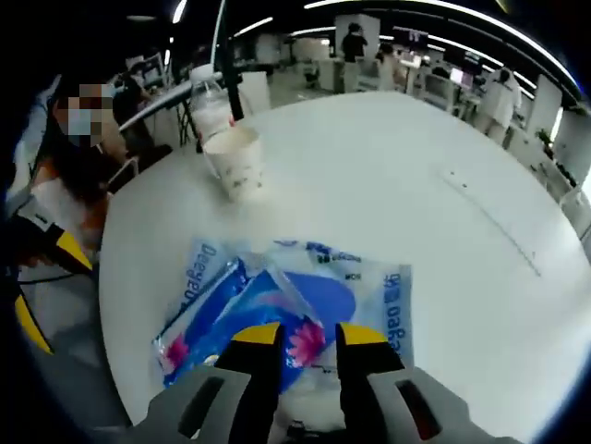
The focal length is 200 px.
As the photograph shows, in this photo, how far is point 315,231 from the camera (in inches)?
8.21

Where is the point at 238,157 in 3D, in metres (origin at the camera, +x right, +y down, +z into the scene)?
(-0.067, -0.074, 0.181)

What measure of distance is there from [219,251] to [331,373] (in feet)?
0.483

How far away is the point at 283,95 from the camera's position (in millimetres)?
2913

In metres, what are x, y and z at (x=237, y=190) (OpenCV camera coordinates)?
(-0.079, -0.048, 0.220)

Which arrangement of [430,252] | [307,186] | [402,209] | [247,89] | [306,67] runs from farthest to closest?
[306,67] > [247,89] > [307,186] > [402,209] > [430,252]

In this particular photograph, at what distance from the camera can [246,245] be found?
0.621ft

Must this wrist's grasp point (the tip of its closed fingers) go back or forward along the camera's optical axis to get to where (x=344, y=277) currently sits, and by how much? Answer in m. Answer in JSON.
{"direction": "forward", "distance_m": 0.037}

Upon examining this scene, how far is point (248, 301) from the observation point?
12.9 centimetres

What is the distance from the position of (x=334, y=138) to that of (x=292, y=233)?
23.3 centimetres

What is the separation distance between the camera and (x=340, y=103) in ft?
1.647

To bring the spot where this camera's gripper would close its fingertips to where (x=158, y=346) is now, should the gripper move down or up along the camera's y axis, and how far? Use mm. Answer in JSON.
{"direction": "down", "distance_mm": 57}

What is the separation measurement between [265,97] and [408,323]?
1904mm

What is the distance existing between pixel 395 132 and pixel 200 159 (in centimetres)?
41.7

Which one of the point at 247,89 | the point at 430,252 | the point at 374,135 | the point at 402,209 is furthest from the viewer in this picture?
the point at 247,89

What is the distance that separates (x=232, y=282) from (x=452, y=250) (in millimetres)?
238

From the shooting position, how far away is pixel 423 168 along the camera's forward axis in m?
0.279

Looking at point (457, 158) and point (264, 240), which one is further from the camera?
point (457, 158)

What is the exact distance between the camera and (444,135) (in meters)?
0.387

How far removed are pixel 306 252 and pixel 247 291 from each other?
0.073 metres

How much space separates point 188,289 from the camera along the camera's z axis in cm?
15.3

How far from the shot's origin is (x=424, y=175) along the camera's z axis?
0.267 m

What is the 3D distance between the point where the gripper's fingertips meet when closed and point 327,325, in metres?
0.022

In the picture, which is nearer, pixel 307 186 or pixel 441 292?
pixel 441 292

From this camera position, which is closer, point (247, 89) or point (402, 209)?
point (402, 209)

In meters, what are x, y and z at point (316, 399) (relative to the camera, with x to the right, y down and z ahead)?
(0.009, 0.129, 0.109)

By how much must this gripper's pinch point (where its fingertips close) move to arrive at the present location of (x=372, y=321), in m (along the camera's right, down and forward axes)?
(0.043, 0.017, 0.011)
